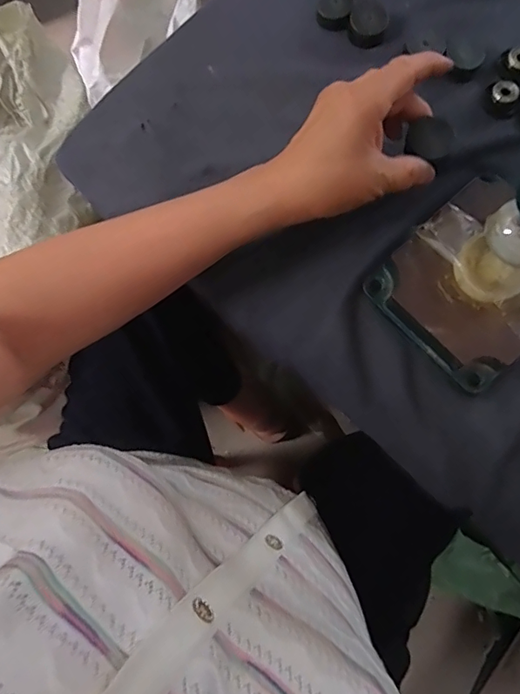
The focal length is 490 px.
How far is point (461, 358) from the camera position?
0.33 metres

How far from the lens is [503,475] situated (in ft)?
1.09

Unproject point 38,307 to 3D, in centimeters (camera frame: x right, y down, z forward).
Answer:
(-13.4, -2.4, 30.2)

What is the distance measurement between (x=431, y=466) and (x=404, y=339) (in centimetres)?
9.1

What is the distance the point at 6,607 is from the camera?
18.1cm

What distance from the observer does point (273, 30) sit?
16.54 inches

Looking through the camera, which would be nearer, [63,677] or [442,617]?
[63,677]

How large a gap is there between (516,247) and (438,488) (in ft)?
0.56

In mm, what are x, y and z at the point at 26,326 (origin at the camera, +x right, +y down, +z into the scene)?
(-143, -13, 306)

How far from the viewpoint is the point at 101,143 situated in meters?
0.40

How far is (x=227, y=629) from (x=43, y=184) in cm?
38.3

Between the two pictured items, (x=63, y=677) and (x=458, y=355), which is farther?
(x=458, y=355)

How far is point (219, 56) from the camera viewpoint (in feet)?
1.37

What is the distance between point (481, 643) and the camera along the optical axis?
75.5cm

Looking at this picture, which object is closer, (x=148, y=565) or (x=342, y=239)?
(x=148, y=565)

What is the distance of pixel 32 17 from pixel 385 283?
1.422 feet

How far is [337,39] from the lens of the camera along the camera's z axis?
0.42 meters

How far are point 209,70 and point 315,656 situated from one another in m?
0.43

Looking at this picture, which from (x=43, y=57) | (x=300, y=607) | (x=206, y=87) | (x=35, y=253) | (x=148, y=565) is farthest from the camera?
(x=43, y=57)

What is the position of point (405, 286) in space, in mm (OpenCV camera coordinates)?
(102, -43, 337)

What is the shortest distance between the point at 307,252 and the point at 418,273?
0.277 feet

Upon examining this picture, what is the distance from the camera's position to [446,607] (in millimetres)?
761

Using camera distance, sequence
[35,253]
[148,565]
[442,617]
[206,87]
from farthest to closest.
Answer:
1. [442,617]
2. [206,87]
3. [35,253]
4. [148,565]
